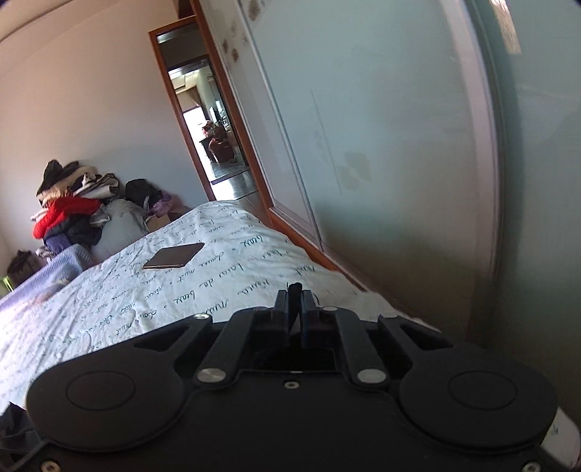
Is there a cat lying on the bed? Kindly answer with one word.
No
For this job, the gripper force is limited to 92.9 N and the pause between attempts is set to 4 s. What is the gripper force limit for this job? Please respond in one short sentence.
The gripper force is limited to 92.9 N.
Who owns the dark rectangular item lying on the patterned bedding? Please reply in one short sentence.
The photo does not show who owns that item.
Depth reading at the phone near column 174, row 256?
about 0.50 meters
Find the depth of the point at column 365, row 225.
about 0.62 meters
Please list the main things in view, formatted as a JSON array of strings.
["bed with patterned bedding", "dark flat rectangular item", "pile of clothes and fabric", "doorway with wooden frame", "pale panel", "black gripper"]
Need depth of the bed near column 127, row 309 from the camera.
about 0.39 meters
